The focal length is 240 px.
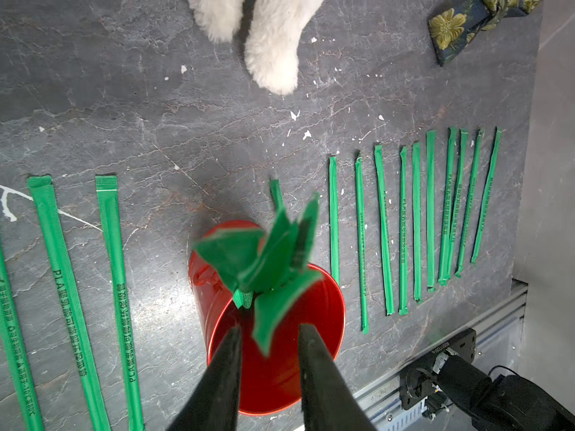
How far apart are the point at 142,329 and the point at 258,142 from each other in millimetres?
196

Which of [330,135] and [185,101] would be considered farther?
[330,135]

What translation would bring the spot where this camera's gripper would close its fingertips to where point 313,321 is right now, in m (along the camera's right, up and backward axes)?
(0.026, -0.030, -0.096)

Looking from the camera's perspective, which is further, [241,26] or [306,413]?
[241,26]

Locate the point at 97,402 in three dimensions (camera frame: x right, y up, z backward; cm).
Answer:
(-16.6, -15.2, -20.5)

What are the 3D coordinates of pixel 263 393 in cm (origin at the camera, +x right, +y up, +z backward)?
(-1.6, -10.9, -16.1)

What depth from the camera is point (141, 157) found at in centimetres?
19.0

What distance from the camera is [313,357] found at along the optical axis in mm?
77

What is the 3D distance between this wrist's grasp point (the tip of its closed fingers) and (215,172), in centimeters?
16.3

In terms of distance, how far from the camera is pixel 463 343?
0.488m

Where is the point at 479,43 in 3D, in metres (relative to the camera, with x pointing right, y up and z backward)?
(0.288, 0.242, -0.375)

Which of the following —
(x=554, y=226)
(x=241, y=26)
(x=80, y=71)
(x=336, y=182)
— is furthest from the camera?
(x=554, y=226)

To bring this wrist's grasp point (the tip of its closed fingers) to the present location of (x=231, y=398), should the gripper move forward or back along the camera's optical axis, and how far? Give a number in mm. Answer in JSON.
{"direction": "back", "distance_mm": 21}

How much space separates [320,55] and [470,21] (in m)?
0.219

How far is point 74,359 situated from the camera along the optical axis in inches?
7.63

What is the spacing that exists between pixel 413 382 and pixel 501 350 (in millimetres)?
319

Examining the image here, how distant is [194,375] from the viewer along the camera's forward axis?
248 millimetres

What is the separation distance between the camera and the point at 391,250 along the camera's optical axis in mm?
360

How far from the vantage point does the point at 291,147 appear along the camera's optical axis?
0.836 ft

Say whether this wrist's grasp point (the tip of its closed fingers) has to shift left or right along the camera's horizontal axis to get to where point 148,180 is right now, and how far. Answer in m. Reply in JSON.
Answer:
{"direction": "left", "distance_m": 0.111}

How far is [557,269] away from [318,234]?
0.609 m

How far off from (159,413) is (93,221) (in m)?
0.188

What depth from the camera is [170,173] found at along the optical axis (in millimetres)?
203

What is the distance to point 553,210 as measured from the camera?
0.545 meters

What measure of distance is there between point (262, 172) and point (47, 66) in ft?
0.581

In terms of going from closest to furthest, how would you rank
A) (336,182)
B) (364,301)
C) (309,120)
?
(309,120)
(336,182)
(364,301)

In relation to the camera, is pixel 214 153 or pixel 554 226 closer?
pixel 214 153
